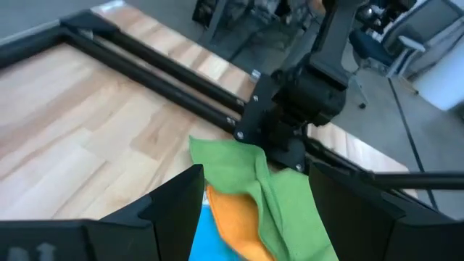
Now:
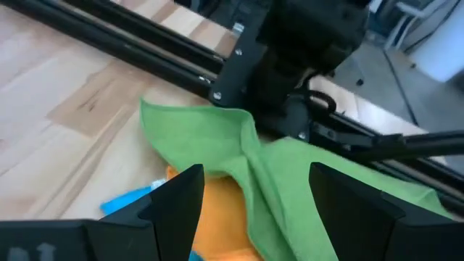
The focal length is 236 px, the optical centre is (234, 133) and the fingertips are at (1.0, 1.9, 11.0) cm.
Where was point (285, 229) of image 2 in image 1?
[282, 232]
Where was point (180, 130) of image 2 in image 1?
[214, 159]
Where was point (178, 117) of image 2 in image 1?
[214, 150]
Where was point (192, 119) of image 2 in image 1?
[223, 151]
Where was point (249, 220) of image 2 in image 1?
[259, 226]
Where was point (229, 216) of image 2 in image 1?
[248, 223]
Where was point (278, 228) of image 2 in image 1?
[278, 232]
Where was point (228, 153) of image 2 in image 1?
[246, 177]
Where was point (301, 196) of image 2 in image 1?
[294, 210]
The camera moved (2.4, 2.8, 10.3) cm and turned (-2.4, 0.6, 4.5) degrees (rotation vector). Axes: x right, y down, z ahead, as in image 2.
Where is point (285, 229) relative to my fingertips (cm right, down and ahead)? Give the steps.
Same point in image 1: (282, 232)
Lens distortion: small
With the camera's turn undone = (282, 232) rotated by (2.4, -0.6, -4.5) degrees = (286, 217)
Disparity in y = 217 - 229 = -12 px
Pixels from centre = 217 - 133 = 84 px
Depth = (focal length * move down - pixels from centre * move ahead) / disparity = (236 * 2.8 - 84 * 10.3) / (-12) = (660.8 - 865.2) / (-12) = -204.4 / (-12) = 17.0 cm
Right of the camera = (x - centre x) * depth / focal length = (285 - 234) * 17.0 / 236 = 3.7 cm
Down from the camera = (y - centre y) * depth / focal length = (229 - 133) * 17.0 / 236 = 6.9 cm
Offset = (right, down, depth) - fingertips = (3.7, 6.9, 17.0) - (1.0, 1.9, 11.0) = (2.7, 5.0, 6.0) cm
Between the fingers? no
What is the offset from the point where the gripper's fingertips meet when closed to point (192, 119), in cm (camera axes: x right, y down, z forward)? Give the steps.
Same point in image 1: (223, 151)
Lens distortion: small
With the camera's turn undone = (223, 151) rotated by (2.4, -0.6, -4.5) degrees = (222, 142)
Disparity in x = 222 - 192 = 30 px
Pixels from centre = 222 - 234 = -12 px
Depth = (focal length * move right - pixels from centre * move ahead) / disparity = (236 * 2.4 - (-12) * 10.3) / 30 = (566.4 - (-123.6)) / 30 = 690 / 30 = 23.0 cm
Right of the camera = (x - centre x) * depth / focal length = (192 - 234) * 23.0 / 236 = -4.1 cm
Down from the camera = (y - centre y) * depth / focal length = (119 - 133) * 23.0 / 236 = -1.4 cm
Offset = (right, down, depth) - fingertips = (-4.1, -1.4, 23.0) - (1.0, 1.9, 11.0) = (-5.1, -3.3, 12.0) cm
Between the fingers? no
